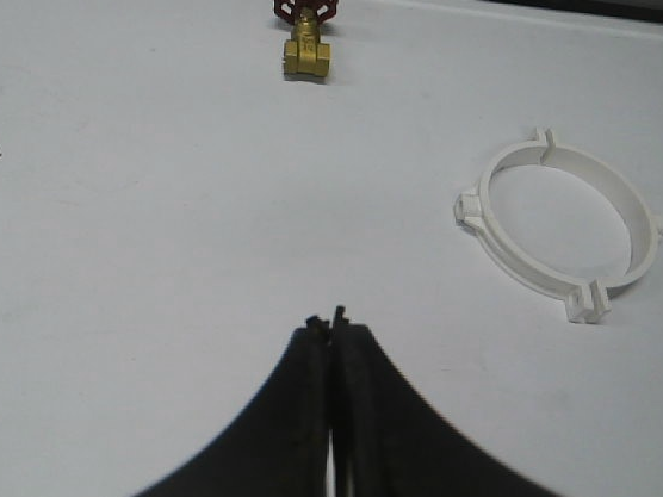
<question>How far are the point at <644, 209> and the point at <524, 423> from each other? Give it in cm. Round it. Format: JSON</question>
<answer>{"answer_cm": 19}</answer>
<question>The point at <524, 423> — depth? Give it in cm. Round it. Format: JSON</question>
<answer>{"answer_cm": 34}</answer>
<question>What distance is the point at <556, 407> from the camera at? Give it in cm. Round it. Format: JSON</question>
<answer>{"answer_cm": 35}</answer>
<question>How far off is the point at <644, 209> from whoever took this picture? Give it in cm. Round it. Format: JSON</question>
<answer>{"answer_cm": 42}</answer>
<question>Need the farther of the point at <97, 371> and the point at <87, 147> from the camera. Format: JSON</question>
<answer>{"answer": "point at <87, 147>"}</answer>
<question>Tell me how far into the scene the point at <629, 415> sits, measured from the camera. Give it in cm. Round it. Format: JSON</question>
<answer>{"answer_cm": 35}</answer>
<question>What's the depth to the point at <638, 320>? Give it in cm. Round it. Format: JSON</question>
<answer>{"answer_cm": 39}</answer>
